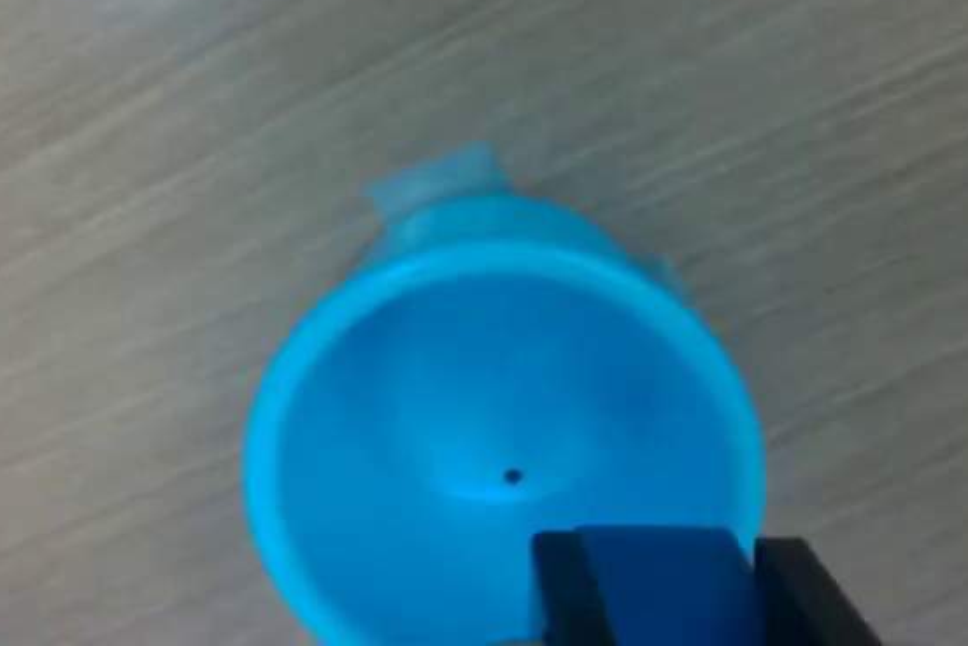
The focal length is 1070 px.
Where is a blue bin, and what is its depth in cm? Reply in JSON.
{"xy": [502, 383], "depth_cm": 27.5}
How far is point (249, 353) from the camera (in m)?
0.281
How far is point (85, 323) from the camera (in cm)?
28.0
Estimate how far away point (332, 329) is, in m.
0.200
